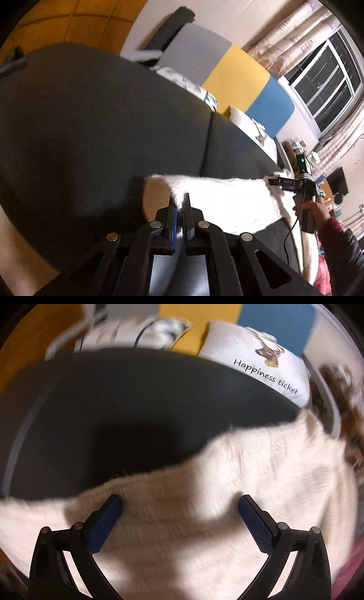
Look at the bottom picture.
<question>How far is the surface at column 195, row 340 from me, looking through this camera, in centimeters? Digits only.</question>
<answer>51.4</answer>
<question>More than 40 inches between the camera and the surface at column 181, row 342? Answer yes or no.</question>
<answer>No.</answer>
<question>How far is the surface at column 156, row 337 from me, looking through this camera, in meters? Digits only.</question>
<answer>0.402</answer>
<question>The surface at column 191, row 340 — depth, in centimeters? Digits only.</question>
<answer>51.3</answer>
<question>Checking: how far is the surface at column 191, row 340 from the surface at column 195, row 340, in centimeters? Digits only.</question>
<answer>2.2</answer>
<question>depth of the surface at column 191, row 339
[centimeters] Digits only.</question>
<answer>51.4</answer>
